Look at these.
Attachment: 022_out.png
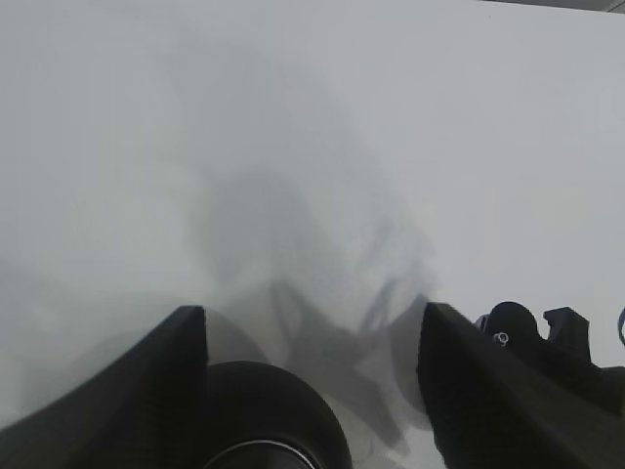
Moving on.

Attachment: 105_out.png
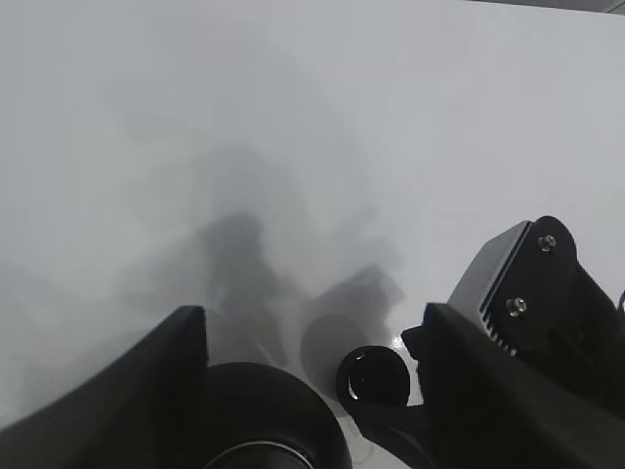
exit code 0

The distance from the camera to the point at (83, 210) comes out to 32 cm.
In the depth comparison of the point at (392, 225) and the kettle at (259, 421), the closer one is the kettle at (259, 421).
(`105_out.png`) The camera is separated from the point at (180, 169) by 35 cm.
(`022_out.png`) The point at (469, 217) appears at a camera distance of 43 cm.
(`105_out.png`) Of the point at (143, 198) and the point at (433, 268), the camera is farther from the point at (433, 268).
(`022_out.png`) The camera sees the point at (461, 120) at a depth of 44 cm.
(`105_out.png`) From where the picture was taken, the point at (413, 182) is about 41 cm away.
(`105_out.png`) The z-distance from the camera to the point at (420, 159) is 42 cm.
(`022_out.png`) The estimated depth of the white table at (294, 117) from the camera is 39 cm.
